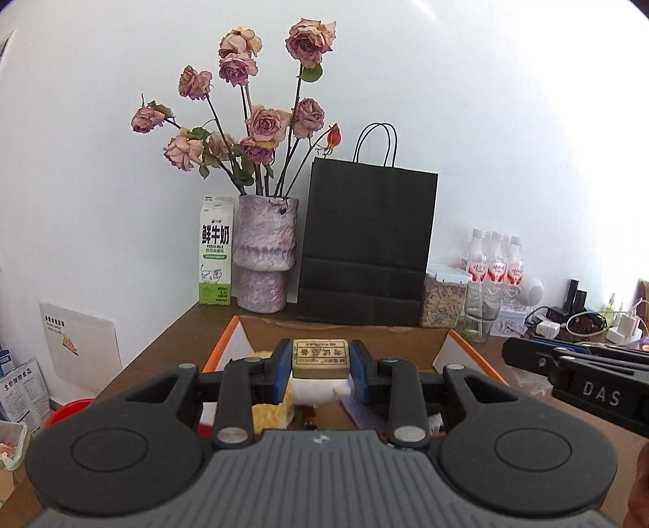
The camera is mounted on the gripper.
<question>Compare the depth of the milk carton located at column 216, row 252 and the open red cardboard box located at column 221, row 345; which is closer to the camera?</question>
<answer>The open red cardboard box</answer>
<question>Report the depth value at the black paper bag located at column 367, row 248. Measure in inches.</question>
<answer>Approx. 23.5in</answer>
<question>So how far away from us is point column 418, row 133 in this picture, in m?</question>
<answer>Approx. 0.636m</answer>
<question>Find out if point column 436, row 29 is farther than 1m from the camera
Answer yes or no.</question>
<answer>No</answer>
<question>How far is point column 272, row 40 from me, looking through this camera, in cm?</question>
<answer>Approx. 58.6cm</answer>
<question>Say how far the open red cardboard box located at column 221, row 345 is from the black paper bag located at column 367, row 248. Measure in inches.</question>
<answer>Approx. 14.2in</answer>
